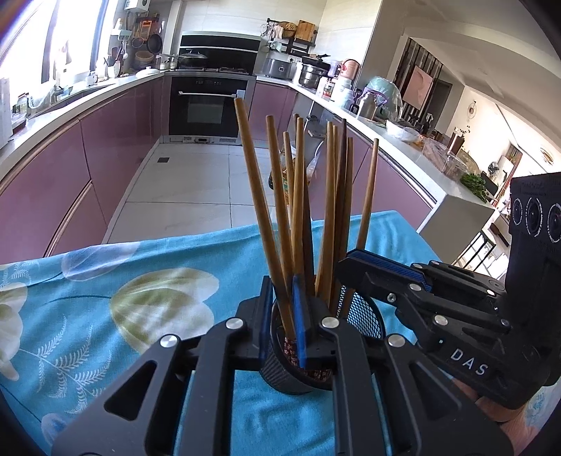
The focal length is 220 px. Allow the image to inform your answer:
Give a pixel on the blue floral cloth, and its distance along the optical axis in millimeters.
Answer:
(105,298), 175 millimeters

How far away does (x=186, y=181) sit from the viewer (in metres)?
1.572

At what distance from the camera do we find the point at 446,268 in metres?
0.121

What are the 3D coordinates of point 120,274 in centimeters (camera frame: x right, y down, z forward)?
(-19.3, 5.7, 20.0)

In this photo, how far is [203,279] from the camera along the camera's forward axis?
0.238 metres

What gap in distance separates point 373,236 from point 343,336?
34.6cm

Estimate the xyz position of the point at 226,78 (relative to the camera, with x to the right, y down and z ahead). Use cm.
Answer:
(-53.2, -141.7, 165.3)

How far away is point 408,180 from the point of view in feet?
2.077

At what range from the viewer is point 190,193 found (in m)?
1.474

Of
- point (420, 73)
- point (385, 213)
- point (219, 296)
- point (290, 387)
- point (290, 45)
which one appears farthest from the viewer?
point (420, 73)

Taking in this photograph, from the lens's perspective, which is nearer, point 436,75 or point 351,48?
point 351,48

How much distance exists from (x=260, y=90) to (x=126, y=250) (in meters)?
2.097

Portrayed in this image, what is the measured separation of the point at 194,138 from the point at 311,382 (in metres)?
2.390

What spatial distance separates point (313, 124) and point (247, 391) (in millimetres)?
1641

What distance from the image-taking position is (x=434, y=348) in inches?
2.62

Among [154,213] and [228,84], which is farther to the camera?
[228,84]

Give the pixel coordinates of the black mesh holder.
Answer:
(365, 316)

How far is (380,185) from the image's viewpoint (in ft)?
2.566

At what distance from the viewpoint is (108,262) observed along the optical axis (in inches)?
7.88
